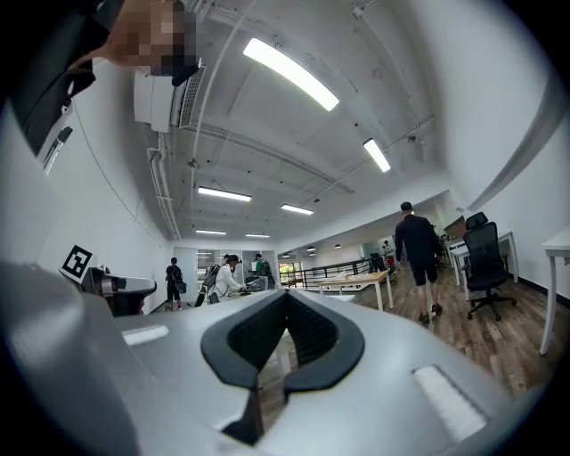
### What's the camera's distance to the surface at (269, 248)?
22 ft or so.

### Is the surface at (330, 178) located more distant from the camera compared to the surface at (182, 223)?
No.

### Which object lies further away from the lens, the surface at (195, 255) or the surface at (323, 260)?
The surface at (323, 260), by depth.

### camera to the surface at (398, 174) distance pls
Depth: 11 ft.

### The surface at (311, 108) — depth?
Its depth is about 6 ft.

